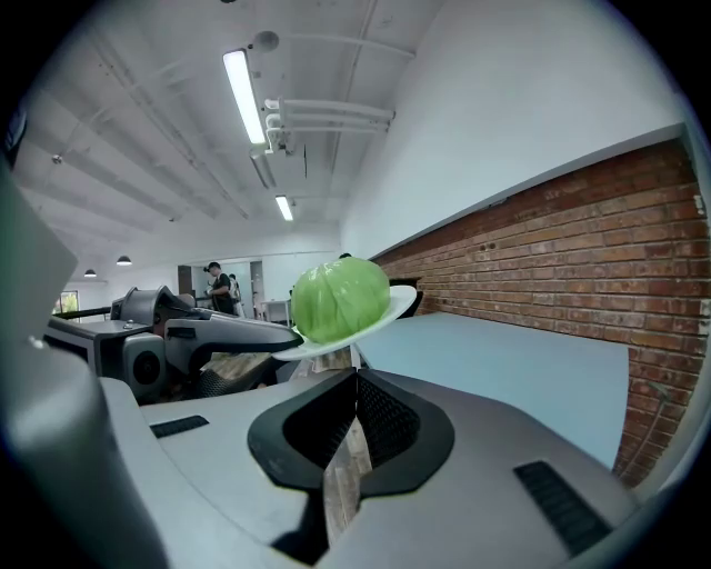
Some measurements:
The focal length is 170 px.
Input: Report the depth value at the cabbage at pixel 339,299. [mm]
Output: The cabbage at pixel 339,299 sits about 125 mm away.
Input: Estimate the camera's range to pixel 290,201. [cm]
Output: Roughly 325 cm from the viewpoint.
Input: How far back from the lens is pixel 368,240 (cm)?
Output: Maybe 251 cm.
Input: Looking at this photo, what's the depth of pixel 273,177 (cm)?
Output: About 213 cm from the camera.
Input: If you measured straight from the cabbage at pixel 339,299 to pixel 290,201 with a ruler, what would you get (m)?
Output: I get 3.90 m.
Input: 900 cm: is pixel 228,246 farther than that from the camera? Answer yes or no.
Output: no
